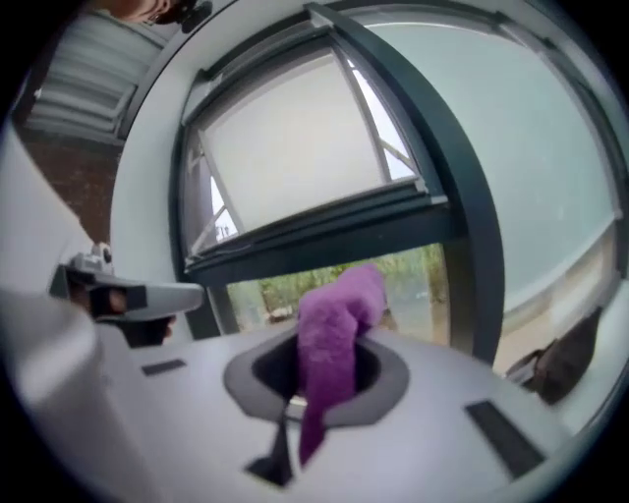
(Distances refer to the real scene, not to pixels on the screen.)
How long would a straight line from the point at (307, 121) to the point at (369, 169) be? Answer in a sentence.

The distance separating the point at (307, 121) and the point at (369, 169) is roughly 33.5 centimeters.

How far from the camera would you say the point at (369, 169) is? Answer in a sentence.

From the viewpoint of this photo, the point at (369, 169) is 52.3 centimeters away.

I'm wondering how far the point at (295, 227) is from the point at (372, 251). Answer in a sentence.

As the crow flies, the point at (372, 251) to the point at (295, 227) is 17.1 centimeters.

Find the distance between the point at (307, 121) and the camera. Answer in a sentence.

The scene depth at the point at (307, 121) is 51.1 centimeters.

Measure the straight-line distance from the point at (417, 228) to the point at (430, 217). Answer in a sentence.

A string stretched from the point at (417, 228) to the point at (430, 217) would measure 3.5 centimeters.

